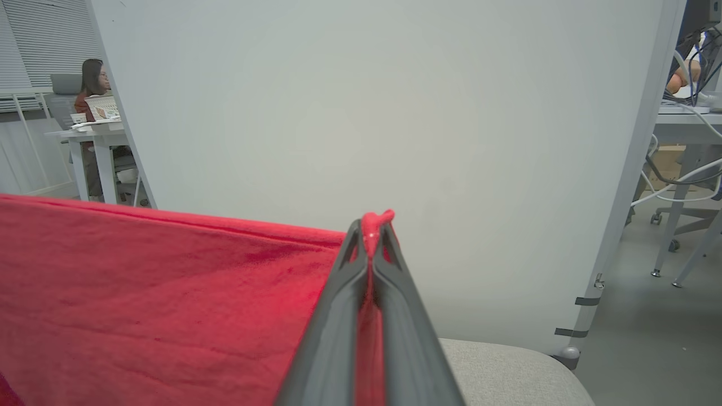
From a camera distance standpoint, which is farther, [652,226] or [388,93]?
[652,226]

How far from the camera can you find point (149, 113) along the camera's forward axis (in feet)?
2.43

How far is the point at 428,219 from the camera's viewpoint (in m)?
0.62

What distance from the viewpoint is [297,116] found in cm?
62.1

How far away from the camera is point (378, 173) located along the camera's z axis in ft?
2.02

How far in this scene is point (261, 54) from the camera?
1.928 ft

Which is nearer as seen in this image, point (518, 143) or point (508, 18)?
point (508, 18)

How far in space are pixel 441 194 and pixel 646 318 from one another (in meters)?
1.18

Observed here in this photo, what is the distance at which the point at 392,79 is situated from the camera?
20.99 inches

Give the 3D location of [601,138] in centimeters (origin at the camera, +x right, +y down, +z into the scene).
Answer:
(41.8, -10.8, 46.6)

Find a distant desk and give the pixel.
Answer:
(96, 135)

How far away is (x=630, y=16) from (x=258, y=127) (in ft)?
2.34

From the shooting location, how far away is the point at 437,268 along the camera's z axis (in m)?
0.66

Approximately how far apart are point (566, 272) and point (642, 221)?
1877 millimetres

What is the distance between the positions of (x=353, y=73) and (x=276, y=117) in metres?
0.21

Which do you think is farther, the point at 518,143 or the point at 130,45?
the point at 130,45

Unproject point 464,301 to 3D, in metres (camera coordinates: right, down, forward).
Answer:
(0.255, 0.245, 0.671)

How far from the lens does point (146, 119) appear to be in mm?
750
